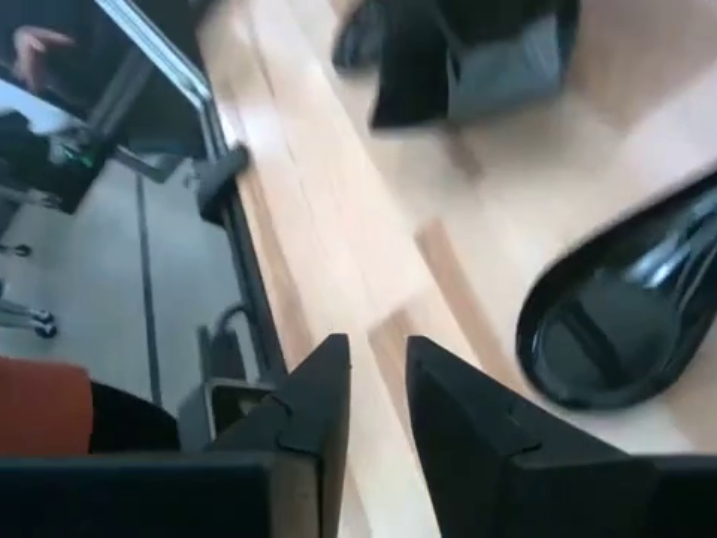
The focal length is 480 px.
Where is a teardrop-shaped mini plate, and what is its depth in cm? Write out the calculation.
Pixel: (622, 304)
Endpoints: (638, 210), (709, 328)
Size in pixels = √((709 − 638)² + (328 − 210)²) = 138 px
True size ≈ 3.8 cm
Distance = focal length × true size ÷ size in pixels = 480 × 3.8 ÷ 138 = 13.2 cm
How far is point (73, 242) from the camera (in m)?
2.444
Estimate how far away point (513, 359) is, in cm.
17.6
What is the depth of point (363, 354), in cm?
22.7
